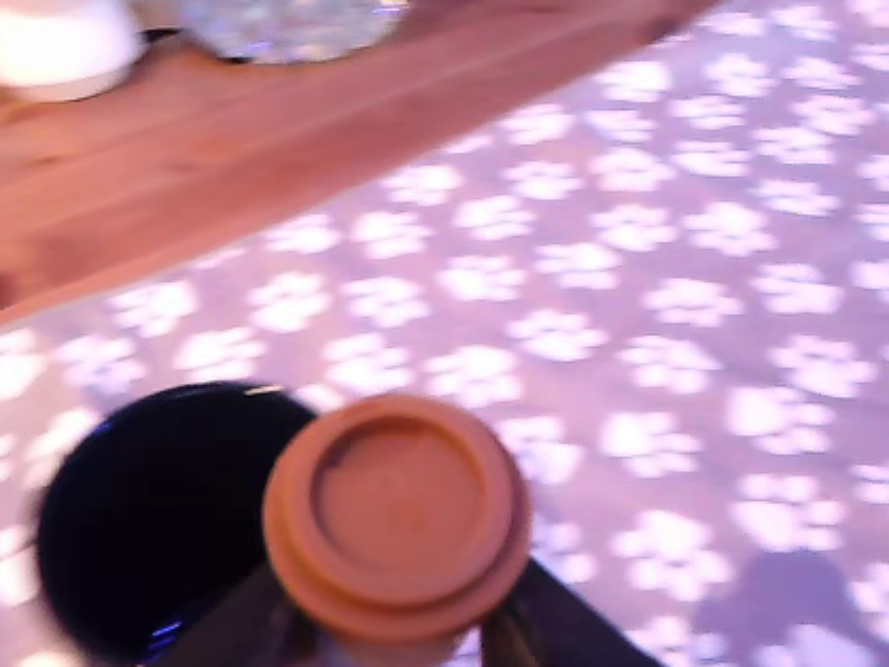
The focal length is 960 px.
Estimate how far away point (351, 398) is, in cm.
36.6
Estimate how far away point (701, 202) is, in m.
0.441
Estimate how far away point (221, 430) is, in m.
0.255
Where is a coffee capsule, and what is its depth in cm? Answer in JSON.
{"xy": [399, 519], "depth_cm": 10.0}
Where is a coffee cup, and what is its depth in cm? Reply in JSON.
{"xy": [162, 519], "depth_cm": 26.7}
